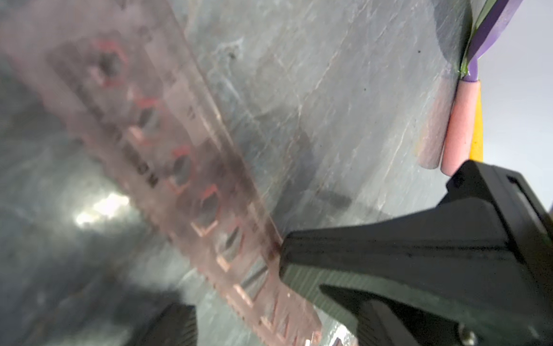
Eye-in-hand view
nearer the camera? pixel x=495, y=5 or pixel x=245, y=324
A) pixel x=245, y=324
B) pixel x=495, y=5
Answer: A
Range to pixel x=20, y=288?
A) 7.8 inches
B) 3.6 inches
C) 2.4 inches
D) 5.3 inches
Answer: C
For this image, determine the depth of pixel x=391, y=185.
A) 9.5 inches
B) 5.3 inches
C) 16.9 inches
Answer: A
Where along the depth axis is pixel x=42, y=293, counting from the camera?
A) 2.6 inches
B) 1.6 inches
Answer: A
